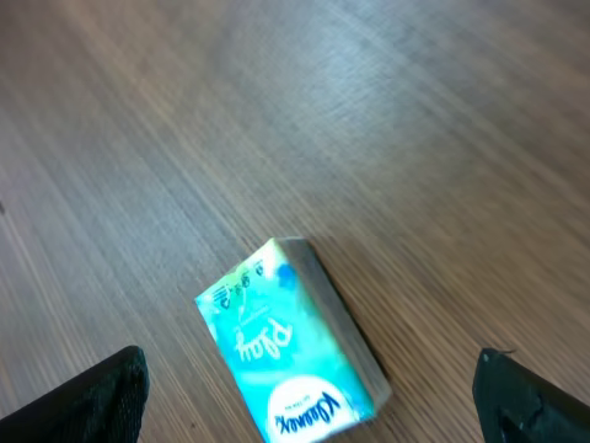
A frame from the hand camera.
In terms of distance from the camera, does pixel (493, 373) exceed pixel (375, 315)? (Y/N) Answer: N
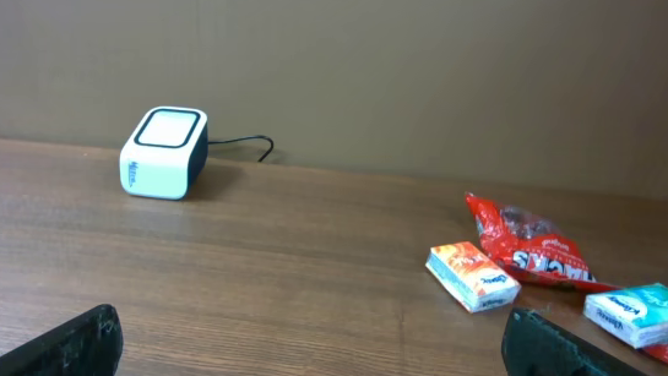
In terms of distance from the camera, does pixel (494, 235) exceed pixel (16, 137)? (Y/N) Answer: N
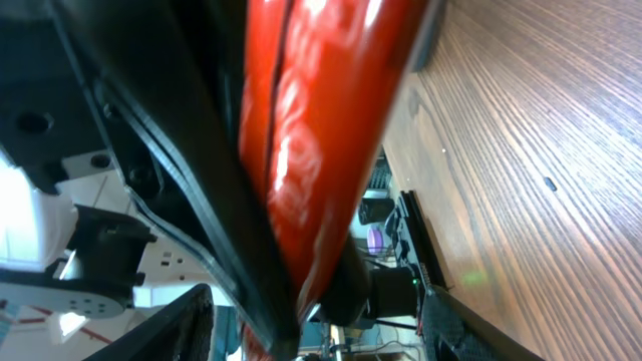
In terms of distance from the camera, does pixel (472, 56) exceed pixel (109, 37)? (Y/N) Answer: Y
